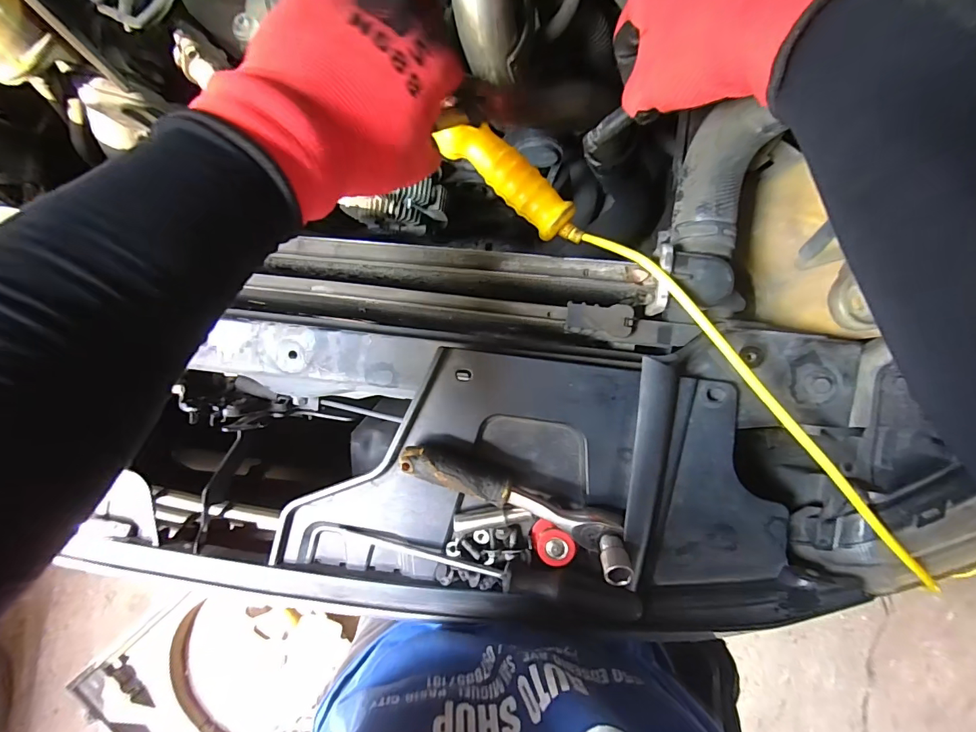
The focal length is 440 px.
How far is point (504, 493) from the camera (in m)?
0.317
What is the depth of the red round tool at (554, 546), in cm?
34.5
